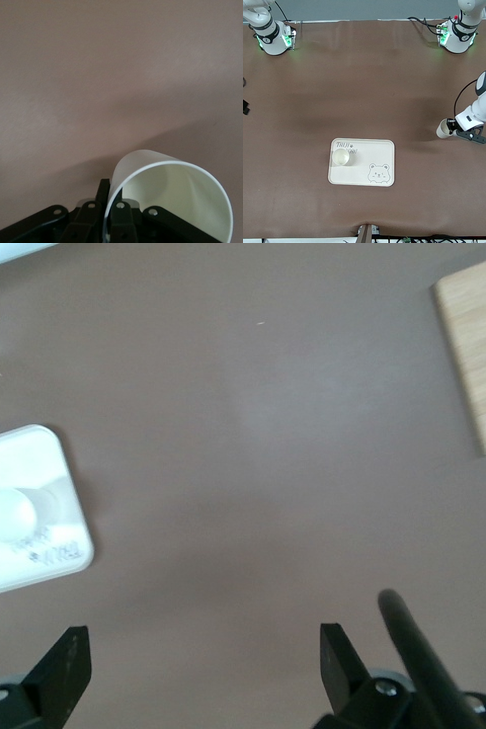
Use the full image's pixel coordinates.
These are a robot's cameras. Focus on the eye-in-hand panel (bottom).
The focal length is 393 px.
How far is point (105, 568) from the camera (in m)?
0.583
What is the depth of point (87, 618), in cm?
59.4
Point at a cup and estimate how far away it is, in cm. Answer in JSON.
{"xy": [10, 512], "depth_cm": 50.9}
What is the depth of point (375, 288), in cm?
51.7
